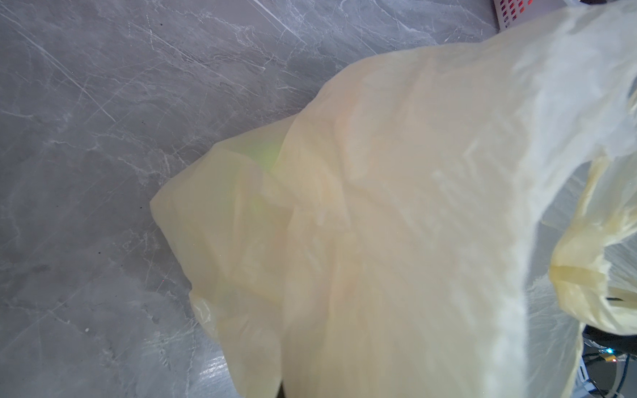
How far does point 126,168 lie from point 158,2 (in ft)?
0.62

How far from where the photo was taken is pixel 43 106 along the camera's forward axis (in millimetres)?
228

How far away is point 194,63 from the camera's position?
27.5cm

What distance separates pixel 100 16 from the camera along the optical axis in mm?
254

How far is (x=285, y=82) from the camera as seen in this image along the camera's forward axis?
30.5 cm

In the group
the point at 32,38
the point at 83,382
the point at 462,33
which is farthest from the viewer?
the point at 462,33

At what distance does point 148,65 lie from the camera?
261 mm

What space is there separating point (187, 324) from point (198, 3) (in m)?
0.34

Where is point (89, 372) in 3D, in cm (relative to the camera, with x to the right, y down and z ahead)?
(-20.1, 14.2, 21.0)

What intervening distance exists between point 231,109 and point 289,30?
0.13 metres

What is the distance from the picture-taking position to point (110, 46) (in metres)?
0.25

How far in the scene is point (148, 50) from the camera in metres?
0.26

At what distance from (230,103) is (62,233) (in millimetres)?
199

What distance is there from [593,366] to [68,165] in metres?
0.72

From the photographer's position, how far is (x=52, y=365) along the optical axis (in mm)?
203

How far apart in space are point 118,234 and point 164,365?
0.12 meters

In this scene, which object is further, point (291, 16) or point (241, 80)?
point (291, 16)

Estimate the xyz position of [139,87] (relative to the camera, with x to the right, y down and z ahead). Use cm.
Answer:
(-19.3, -11.3, 25.5)

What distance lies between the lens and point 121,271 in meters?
0.23

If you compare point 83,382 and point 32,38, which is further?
point 32,38

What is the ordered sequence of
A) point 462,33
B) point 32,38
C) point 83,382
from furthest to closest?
point 462,33 → point 32,38 → point 83,382

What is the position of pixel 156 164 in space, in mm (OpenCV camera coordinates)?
(-169, -34, 249)

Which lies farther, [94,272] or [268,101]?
[268,101]
